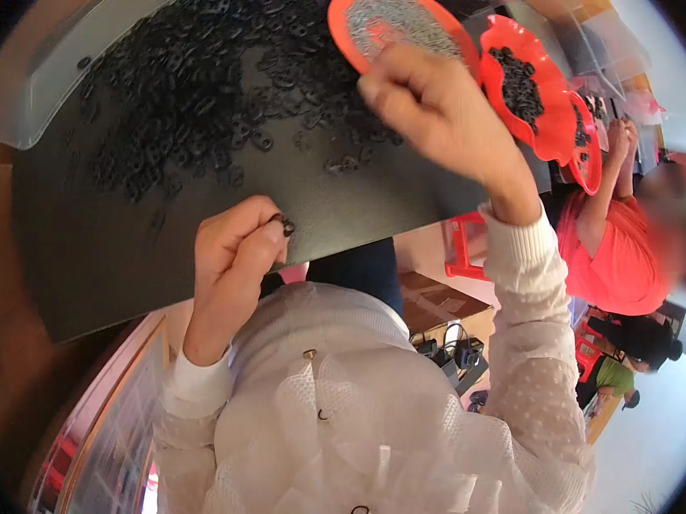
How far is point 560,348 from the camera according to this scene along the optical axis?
0.185 m

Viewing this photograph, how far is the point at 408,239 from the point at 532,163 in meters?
0.831

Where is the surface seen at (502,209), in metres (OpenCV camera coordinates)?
(0.124, -0.038, 0.176)

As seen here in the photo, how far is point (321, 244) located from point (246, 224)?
3.99 inches

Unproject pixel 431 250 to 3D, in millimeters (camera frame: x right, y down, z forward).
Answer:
(404, -31, 1151)

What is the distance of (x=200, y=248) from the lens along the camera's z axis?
0.490 feet

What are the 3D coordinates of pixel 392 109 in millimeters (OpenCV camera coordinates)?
(30, -89, 138)

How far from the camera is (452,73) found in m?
0.113

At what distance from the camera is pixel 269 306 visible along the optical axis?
1.174 feet

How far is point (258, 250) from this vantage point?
150 mm

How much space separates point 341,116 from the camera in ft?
0.740

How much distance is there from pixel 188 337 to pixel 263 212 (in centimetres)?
12.2

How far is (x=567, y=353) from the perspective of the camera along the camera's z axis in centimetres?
18.4

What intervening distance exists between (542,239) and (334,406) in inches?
8.89

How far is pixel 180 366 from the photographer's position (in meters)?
0.185

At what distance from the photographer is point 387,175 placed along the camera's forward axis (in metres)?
0.252
